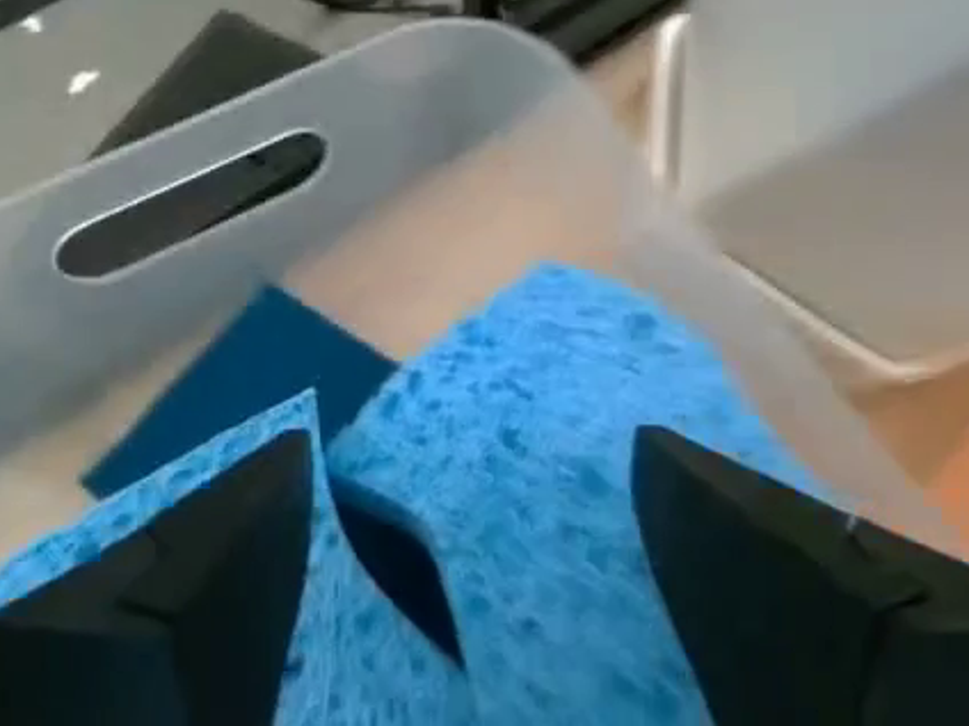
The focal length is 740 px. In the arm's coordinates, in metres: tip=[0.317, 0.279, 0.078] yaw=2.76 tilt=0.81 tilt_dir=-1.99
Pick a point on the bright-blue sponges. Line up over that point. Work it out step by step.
Bright-blue sponges: at (554, 430)
Spot straight below the gripper: (457, 477)
Offset right in the image ≈ 0.016 m
Offset up in the image ≈ 0.008 m
Image right, in the arm's axes = (cos(yaw), sin(yaw)) = (cos(2.76), sin(2.76)) = (-0.928, 0.372)
Image up, in the arm's axes = (-sin(yaw), cos(yaw)) = (-0.372, -0.928)
Move = offset right × image right + offset up × image up = 0.016 × (-0.928, 0.372) + 0.008 × (-0.372, -0.928) = (-0.018, -0.001) m
Goal = tip + move = (0.317, 0.279) + (-0.018, -0.001) = (0.299, 0.278) m
Distance to move = √((-0.018)² + (-0.001)²) = 0.018 m
Lined up already (within 0.02 m)? 0.018 < 0.02, so yes
